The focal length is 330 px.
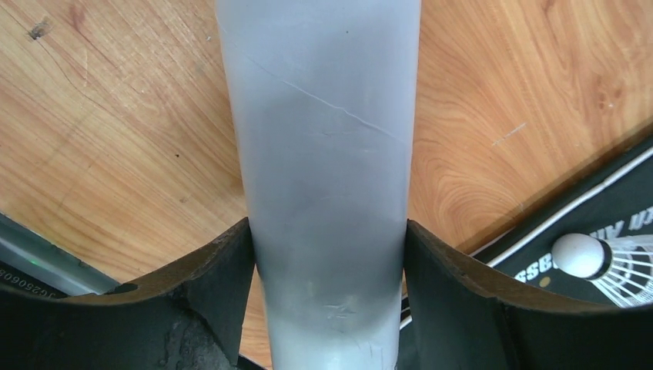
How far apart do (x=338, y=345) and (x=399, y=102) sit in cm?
9.3

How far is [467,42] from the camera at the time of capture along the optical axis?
0.528 ft

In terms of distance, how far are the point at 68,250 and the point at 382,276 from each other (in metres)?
0.15

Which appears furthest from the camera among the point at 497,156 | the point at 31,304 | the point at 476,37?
the point at 497,156

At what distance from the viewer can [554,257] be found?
0.21 meters

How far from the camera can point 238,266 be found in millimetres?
116

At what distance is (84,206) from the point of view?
15.1cm

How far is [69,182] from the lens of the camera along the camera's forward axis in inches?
5.71

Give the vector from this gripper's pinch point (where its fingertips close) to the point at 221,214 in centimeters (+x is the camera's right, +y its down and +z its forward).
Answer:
(-5.5, -0.4, 1.9)

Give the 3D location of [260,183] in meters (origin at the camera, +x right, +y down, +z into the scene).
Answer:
(-0.024, -0.001, 0.111)

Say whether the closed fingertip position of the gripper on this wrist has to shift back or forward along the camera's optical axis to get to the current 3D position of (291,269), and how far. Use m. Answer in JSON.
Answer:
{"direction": "back", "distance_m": 0.031}

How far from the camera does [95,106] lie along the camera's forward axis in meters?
0.14

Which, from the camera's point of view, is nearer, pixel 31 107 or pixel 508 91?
pixel 31 107

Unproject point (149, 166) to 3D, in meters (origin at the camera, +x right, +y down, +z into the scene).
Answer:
(-0.083, -0.010, 0.150)

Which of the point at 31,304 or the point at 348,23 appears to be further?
the point at 348,23

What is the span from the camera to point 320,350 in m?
0.13

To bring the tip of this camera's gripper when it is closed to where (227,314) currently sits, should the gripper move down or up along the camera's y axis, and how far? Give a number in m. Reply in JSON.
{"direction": "down", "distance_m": 0.022}

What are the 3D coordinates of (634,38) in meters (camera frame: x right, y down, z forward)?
(0.167, -0.082, 0.182)

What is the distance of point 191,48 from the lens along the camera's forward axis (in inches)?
5.32

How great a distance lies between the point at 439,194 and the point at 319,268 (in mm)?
107

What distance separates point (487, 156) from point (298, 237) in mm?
133

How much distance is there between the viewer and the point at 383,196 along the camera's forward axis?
11.2 cm

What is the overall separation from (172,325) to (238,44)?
0.07 meters

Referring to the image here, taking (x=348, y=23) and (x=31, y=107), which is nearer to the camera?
(x=348, y=23)

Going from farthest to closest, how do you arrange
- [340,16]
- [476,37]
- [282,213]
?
[476,37] → [282,213] → [340,16]

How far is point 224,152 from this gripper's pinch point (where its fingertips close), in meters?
0.06

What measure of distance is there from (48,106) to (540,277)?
0.29 meters
